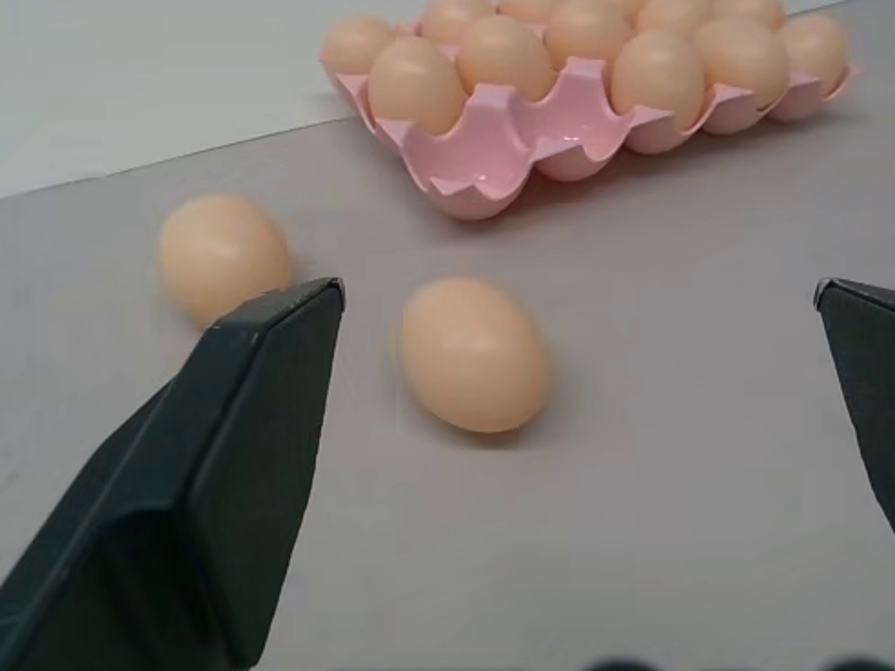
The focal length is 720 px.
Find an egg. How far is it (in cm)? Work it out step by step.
Pixel: (472, 350)
Edge pixels: (475, 280), (475, 430)
Size in the image = 430 - 280 = 150 px
Physical size ~ 4.1 cm
Distance from the camera = focal length * physical size / size in the image = 720 * 4.1 / 150 = 19.7 cm
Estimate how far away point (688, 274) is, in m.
0.263
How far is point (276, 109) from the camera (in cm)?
34.1
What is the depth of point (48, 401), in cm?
20.0
